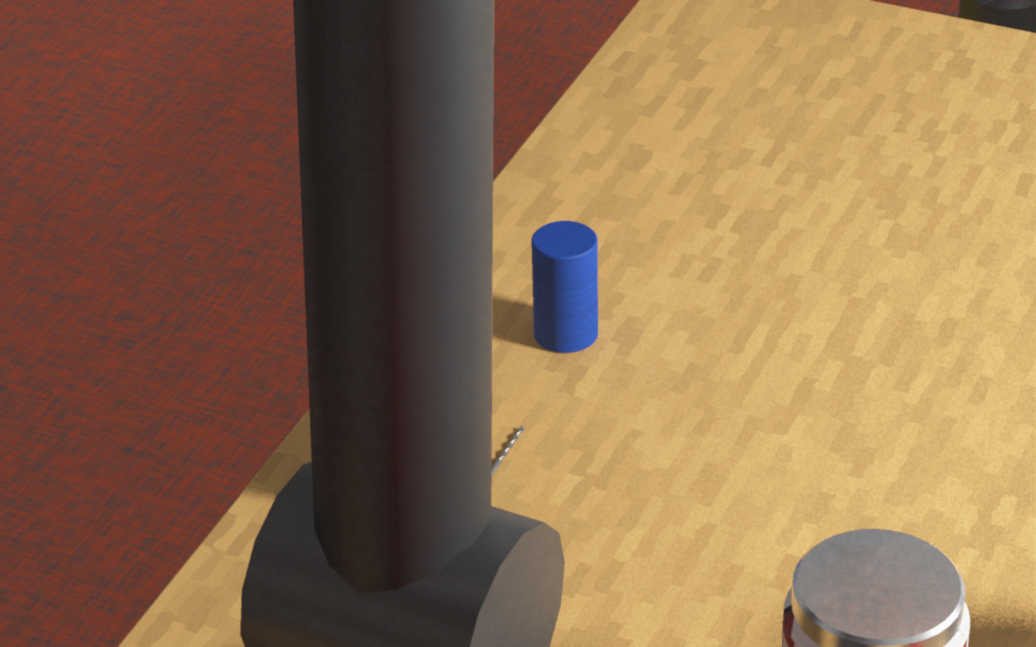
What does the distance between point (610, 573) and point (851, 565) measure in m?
0.182

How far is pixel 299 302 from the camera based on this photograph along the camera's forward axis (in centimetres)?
310.3

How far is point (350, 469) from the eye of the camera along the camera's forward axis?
3.675 ft

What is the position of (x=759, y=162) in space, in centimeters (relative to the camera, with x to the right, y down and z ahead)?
(15.0, -10.0, 165.0)

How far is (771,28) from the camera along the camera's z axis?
177.8cm

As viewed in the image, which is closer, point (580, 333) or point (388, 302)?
point (388, 302)

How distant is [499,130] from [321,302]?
2.316m

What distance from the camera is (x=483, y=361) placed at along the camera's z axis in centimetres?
111.2

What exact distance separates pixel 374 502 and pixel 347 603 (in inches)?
2.24

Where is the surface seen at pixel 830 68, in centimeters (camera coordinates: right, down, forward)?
(20.4, -16.6, 173.6)

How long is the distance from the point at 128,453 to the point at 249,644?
5.672ft

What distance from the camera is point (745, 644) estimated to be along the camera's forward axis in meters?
1.310

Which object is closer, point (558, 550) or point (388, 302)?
point (388, 302)

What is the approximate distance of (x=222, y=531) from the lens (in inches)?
54.56

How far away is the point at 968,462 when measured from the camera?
1417 millimetres

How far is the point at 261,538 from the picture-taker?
3.852ft

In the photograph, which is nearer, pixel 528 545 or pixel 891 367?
pixel 528 545
